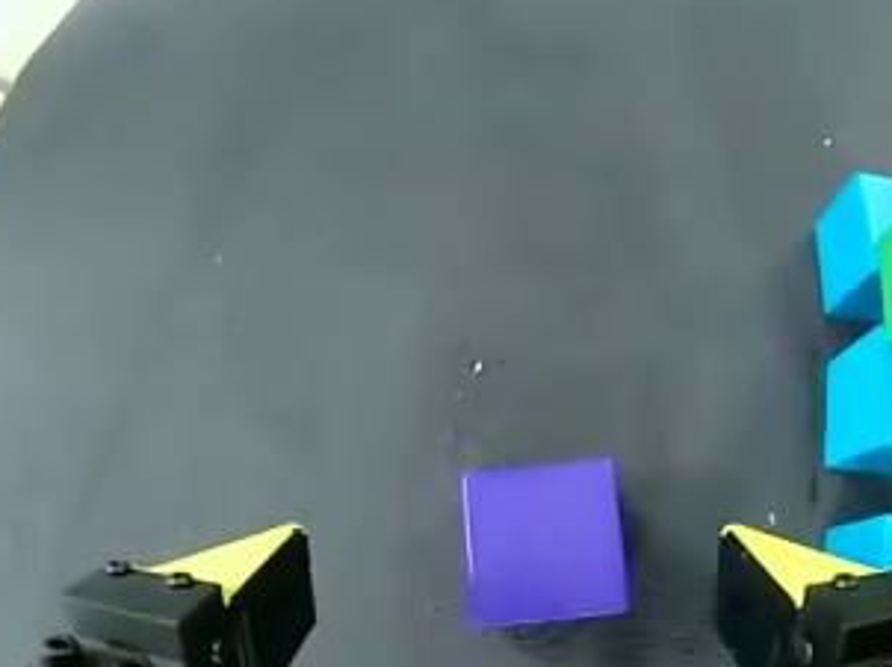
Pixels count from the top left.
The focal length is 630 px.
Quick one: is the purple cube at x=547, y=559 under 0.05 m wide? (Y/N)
Y
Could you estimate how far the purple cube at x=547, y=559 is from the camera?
The estimated depth of the purple cube at x=547, y=559 from the camera is 0.107 m.
